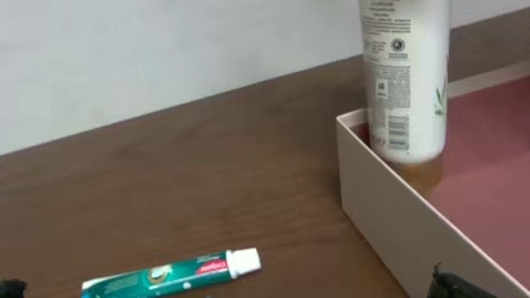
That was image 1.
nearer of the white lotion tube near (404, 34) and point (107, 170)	The white lotion tube near (404, 34)
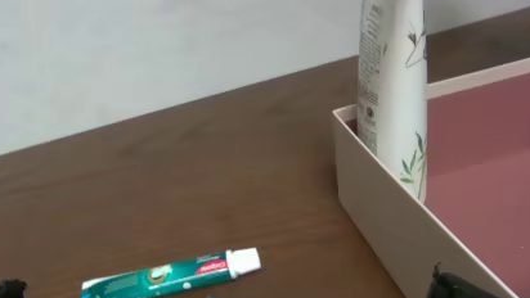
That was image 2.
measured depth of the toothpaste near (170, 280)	309 mm
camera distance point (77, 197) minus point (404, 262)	174 mm
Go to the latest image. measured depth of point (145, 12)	535 mm
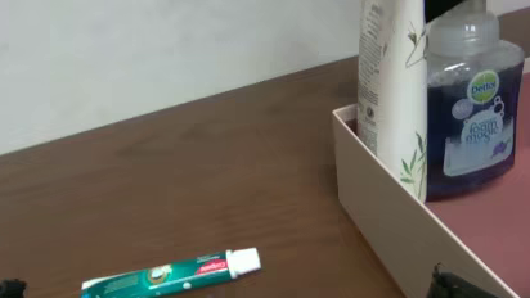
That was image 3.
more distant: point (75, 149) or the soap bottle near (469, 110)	Point (75, 149)
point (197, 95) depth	615 mm
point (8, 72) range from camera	514 mm
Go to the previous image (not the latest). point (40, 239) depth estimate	390 mm
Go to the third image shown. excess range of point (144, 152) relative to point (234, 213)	122 mm
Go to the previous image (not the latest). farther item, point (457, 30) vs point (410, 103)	Point (457, 30)
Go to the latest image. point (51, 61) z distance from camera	525 mm
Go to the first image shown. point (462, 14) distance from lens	691 mm
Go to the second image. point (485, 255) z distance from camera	310 mm
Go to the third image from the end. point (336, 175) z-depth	414 mm
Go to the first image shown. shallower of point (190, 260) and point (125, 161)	Point (190, 260)
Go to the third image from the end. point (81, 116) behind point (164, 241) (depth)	209 mm
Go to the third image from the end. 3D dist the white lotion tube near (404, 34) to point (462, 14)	525 mm
